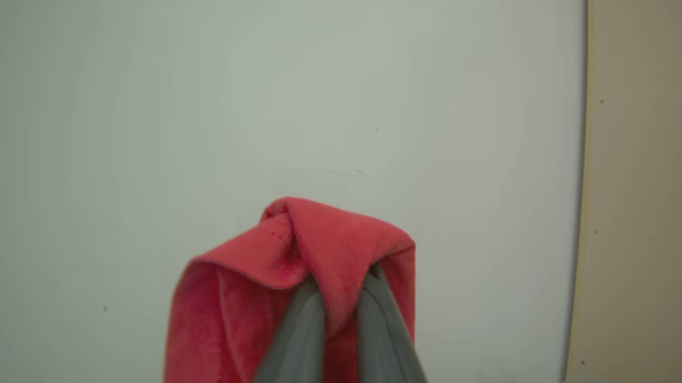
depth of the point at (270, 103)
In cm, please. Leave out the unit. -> 43.0
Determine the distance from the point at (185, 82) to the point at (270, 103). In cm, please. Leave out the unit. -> 11.1
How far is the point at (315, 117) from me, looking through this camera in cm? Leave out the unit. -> 45.6
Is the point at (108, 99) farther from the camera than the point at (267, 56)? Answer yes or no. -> No.
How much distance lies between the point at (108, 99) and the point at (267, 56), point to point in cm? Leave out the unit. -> 21.0
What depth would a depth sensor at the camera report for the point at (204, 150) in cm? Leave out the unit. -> 39.7
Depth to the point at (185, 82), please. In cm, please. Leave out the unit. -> 39.0
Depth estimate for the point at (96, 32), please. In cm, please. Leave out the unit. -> 35.6
